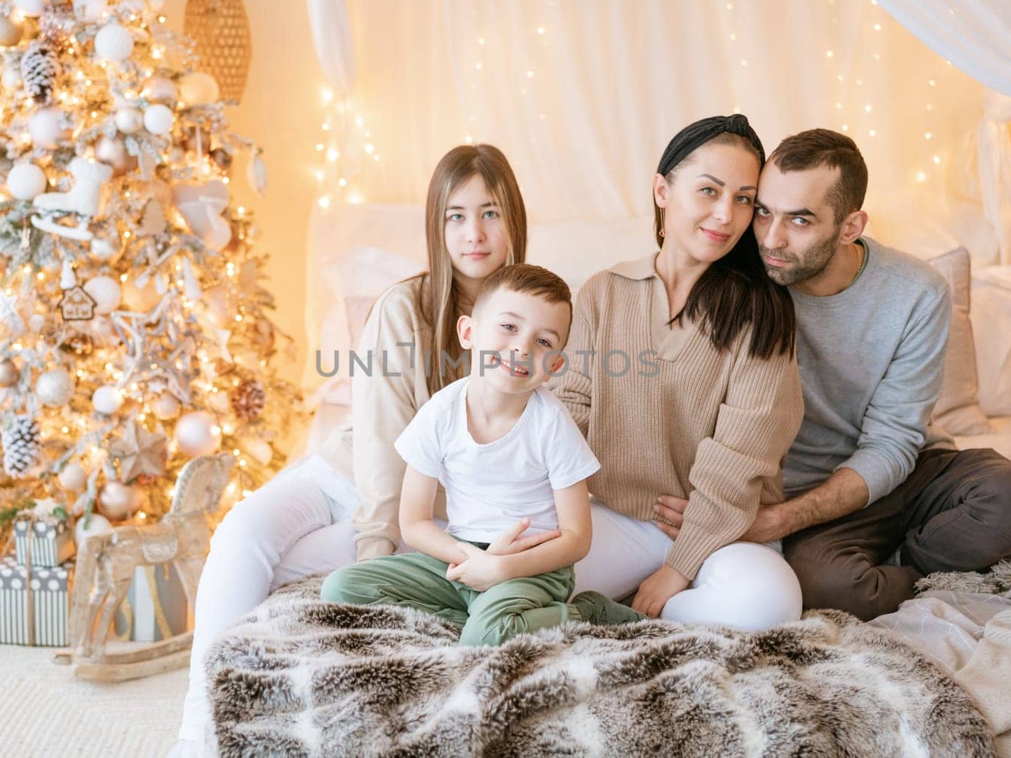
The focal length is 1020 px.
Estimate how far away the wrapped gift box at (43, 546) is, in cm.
242.8
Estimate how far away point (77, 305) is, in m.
2.459
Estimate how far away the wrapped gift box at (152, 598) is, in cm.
245.7
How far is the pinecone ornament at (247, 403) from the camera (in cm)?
271.9
